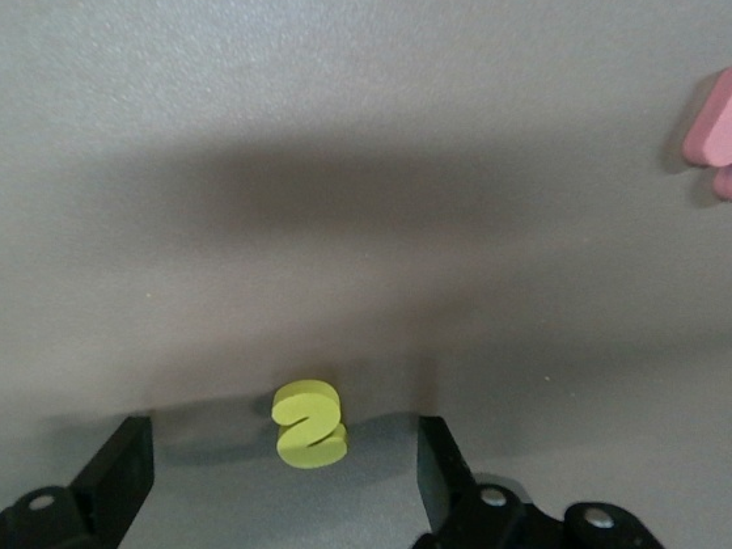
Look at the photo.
### I need the offset from my fingertips to the pink letter at (711, 142) along my own left/right, up/down and forward/back axes.
[A] 11.0 cm right / 9.0 cm down / 3.0 cm back [B] 11.0 cm right / 9.0 cm up / 3.0 cm back [C] 11.0 cm left / 9.0 cm down / 3.0 cm back [D] 11.0 cm left / 9.0 cm up / 3.0 cm back
[B] 11.0 cm right / 9.0 cm up / 3.0 cm back

